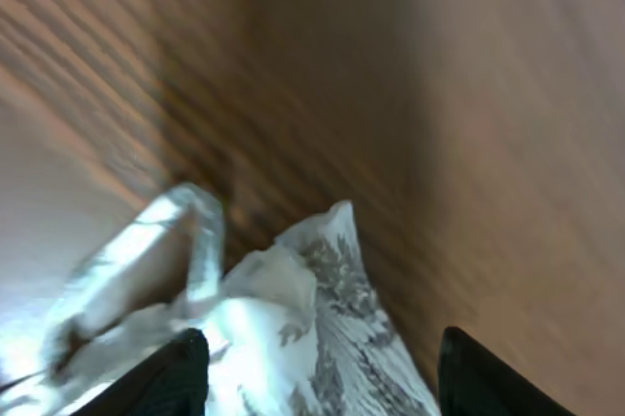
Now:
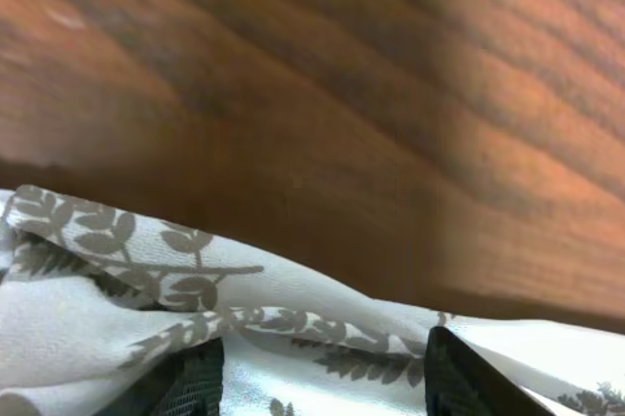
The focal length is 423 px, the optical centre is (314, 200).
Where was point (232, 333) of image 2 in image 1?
out of view
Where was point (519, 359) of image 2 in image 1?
out of view
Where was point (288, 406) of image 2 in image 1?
out of view
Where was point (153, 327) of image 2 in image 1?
out of view
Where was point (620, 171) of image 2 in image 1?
out of view
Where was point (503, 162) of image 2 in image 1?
out of view
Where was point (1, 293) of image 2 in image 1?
out of view
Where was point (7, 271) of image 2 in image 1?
out of view
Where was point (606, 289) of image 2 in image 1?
out of view
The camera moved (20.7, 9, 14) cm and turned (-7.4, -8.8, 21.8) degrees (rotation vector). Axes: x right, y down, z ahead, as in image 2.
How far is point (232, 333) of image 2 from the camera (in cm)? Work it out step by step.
In image 1: out of view, so can't triangulate
Depth by eye: about 9.6 cm
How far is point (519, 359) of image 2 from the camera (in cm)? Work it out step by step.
In image 1: out of view, so can't triangulate
Depth by eye: about 11.8 cm
